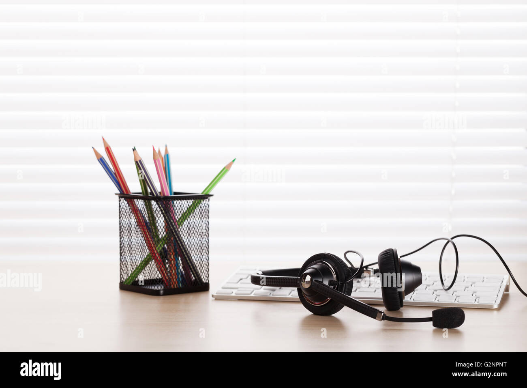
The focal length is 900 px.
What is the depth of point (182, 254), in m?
0.889
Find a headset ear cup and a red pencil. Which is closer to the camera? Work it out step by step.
Headset ear cup: at (341, 287), depth ~ 80.5 cm
Red pencil: at (116, 167), depth ~ 90.3 cm
Depths: 80.5 < 90.3
Closer to the camera: headset ear cup
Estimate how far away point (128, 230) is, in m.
0.912
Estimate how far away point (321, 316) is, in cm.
80.7
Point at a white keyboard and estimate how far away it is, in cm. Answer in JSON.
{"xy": [372, 294], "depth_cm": 86.7}
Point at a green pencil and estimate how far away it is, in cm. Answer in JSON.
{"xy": [181, 221], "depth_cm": 89.3}
